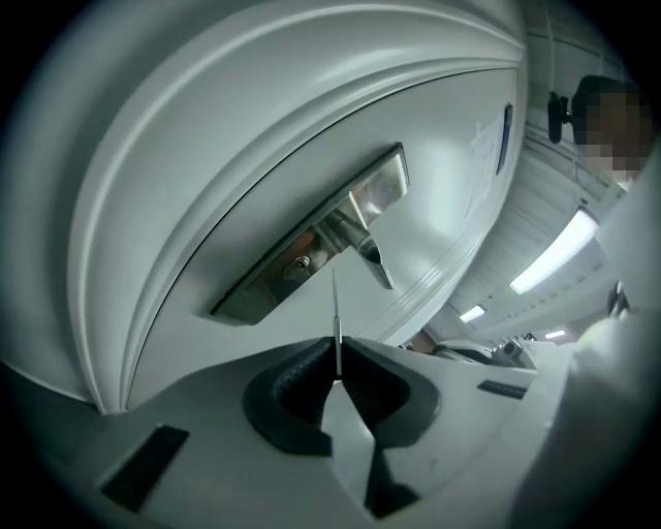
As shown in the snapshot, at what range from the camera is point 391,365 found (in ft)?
0.208

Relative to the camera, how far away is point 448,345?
5.80 inches

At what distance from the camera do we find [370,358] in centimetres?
7.3

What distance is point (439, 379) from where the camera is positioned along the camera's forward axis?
0.047m

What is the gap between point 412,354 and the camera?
6.9 centimetres

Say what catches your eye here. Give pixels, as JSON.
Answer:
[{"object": "keyhole", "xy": [301, 263]}, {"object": "thin silver key", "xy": [336, 309]}, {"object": "handle", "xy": [374, 259]}]

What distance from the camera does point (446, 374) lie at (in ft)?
0.158

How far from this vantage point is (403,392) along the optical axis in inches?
1.97

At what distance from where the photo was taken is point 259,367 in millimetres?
60
